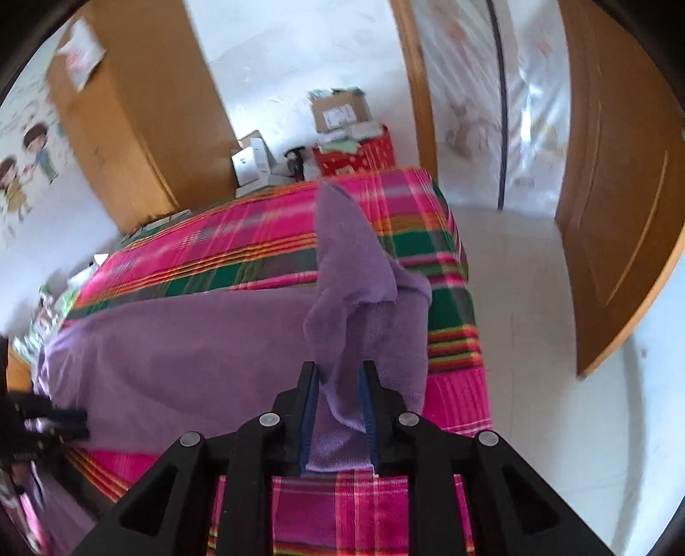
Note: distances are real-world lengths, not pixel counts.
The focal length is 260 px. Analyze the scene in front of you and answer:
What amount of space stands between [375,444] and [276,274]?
0.19 meters

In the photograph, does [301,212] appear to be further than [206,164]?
No

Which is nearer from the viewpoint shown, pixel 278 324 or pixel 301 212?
pixel 278 324

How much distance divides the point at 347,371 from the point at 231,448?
7.7 centimetres

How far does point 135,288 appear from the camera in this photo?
30.7 centimetres

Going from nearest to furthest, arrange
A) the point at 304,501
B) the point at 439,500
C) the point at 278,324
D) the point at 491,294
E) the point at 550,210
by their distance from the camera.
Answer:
the point at 439,500, the point at 304,501, the point at 278,324, the point at 491,294, the point at 550,210

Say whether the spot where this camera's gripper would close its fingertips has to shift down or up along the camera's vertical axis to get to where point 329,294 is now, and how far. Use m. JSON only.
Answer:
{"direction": "up", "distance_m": 0.039}

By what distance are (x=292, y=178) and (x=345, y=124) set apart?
0.47 meters

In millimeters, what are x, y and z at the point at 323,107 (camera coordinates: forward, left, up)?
(867, 66, 788)

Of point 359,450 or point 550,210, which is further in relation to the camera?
point 550,210

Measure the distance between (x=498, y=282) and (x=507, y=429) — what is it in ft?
2.04

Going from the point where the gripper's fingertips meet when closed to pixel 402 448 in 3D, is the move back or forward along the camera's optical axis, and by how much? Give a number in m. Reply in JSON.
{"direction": "back", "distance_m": 0.061}

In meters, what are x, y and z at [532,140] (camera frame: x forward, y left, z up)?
(0.912, -1.025, 0.849)

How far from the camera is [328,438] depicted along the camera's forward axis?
4.83 inches

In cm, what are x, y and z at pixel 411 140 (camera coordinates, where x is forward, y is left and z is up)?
(96.7, -31.7, 70.1)

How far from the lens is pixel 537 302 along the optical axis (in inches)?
34.05

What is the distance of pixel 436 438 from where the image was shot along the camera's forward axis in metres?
0.07

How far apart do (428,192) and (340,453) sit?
0.902ft

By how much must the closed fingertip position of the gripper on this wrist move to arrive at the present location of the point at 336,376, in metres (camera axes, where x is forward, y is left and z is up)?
(-0.002, 0.003, -0.002)

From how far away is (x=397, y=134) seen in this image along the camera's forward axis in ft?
3.17

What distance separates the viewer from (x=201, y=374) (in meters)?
0.17

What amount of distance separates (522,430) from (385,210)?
80.0 centimetres

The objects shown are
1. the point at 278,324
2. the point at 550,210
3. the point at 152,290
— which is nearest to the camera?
the point at 278,324

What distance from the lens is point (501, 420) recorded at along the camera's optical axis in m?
0.65

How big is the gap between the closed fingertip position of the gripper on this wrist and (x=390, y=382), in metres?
0.03

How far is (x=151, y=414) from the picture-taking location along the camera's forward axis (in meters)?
0.15

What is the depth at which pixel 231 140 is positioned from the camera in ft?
3.81
